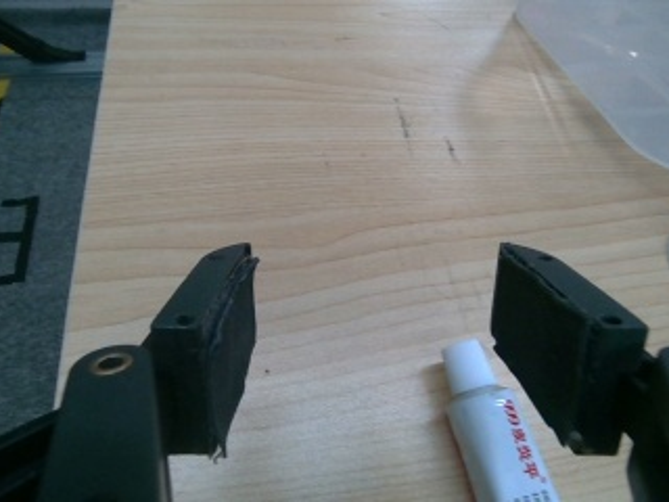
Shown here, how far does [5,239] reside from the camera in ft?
2.775

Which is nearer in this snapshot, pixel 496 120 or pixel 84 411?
pixel 84 411

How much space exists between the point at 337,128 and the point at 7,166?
99.5 cm

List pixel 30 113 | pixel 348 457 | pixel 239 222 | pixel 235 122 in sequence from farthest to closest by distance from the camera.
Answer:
pixel 30 113 → pixel 235 122 → pixel 239 222 → pixel 348 457

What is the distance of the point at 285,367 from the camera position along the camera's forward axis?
16.1cm

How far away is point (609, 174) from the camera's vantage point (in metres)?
0.230

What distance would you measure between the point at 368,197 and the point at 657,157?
0.142 m

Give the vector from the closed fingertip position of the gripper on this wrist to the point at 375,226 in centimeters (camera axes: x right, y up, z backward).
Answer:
(1.0, 1.8, -8.4)

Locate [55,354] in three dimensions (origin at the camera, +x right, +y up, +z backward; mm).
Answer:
(-467, -173, -745)

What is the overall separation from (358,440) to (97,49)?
52.05 inches

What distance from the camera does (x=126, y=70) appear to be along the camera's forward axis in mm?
235

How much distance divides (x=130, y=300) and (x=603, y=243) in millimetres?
202

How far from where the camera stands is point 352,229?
0.642ft

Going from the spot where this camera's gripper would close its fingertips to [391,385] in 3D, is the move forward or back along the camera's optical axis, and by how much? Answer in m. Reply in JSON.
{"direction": "forward", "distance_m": 0.047}

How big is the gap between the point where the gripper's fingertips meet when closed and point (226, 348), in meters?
0.044

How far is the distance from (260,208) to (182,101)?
7.8 cm

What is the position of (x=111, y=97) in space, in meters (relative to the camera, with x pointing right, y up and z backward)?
(-0.111, 0.077, -0.224)

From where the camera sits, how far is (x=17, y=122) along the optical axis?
100.2 cm

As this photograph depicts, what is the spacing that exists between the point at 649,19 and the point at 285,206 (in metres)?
0.300

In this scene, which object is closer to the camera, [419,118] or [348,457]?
[348,457]

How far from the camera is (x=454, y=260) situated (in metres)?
0.192

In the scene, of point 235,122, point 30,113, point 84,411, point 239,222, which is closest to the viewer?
point 84,411

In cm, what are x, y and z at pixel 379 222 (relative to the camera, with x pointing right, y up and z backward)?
(1.9, 1.2, -19.9)

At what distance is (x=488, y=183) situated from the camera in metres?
0.218

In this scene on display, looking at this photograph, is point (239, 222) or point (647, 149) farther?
point (647, 149)

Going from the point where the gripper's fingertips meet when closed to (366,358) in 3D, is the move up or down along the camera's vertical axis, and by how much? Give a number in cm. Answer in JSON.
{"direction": "down", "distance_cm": 3.2}

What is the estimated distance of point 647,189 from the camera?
0.227 meters
